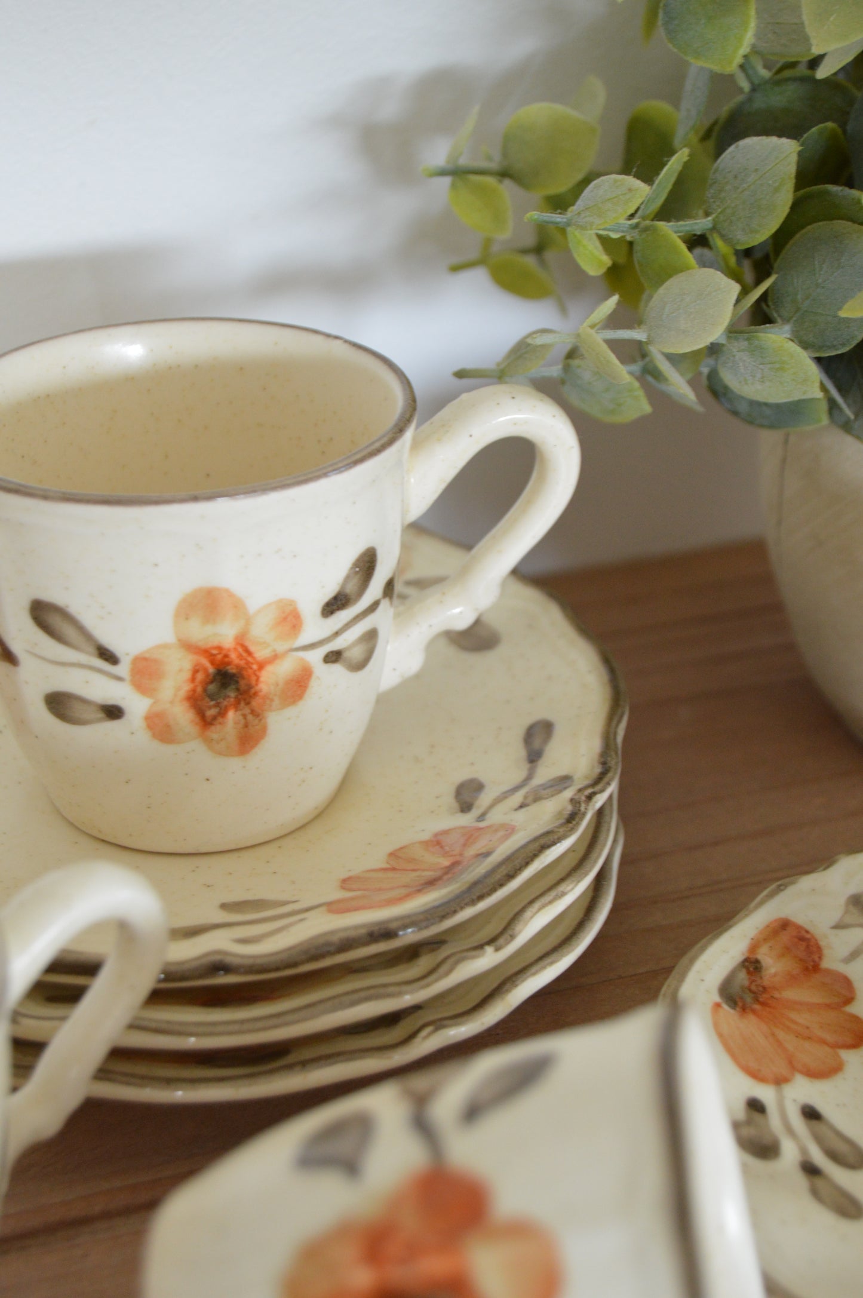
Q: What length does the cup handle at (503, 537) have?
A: 6.7 centimetres.
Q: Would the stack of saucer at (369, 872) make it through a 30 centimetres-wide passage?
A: Yes.
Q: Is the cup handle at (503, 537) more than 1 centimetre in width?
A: Yes.
